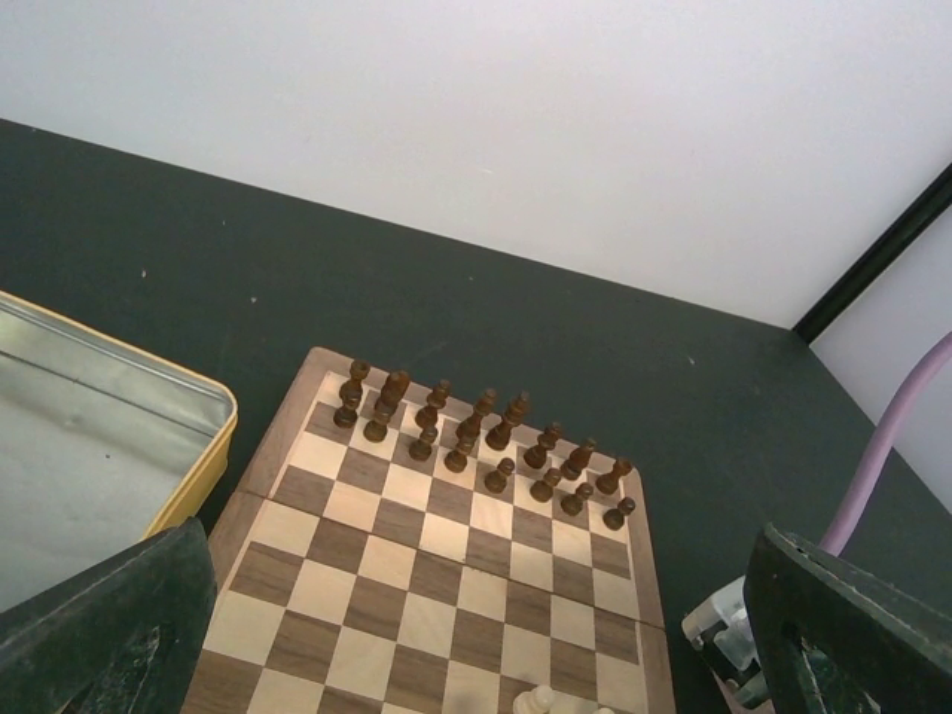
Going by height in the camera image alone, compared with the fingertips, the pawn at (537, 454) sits higher.
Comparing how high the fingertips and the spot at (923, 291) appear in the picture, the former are lower.
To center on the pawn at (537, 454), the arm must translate right.
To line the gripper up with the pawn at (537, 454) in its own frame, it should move 41 mm right and 183 mm down.
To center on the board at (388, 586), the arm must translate left.
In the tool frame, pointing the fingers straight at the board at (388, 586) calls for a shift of 54 mm left and 188 mm down.
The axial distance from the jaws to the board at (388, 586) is 171 mm.
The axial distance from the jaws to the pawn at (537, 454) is 298 mm.
